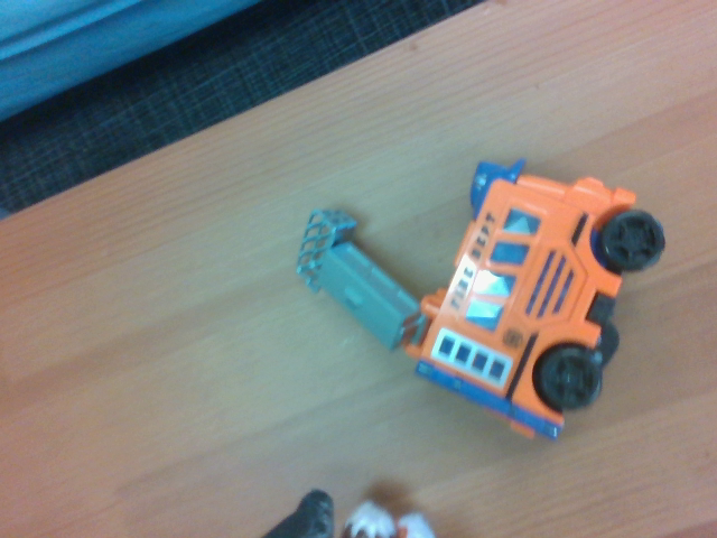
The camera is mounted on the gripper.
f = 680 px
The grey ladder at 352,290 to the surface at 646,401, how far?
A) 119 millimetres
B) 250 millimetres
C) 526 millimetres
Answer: A
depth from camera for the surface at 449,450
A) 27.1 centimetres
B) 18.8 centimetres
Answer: A
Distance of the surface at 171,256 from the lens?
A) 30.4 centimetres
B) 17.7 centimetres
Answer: A
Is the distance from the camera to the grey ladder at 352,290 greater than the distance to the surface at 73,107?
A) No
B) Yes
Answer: A
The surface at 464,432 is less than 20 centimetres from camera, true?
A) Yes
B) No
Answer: B
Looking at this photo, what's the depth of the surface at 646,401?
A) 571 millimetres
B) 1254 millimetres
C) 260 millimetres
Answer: C
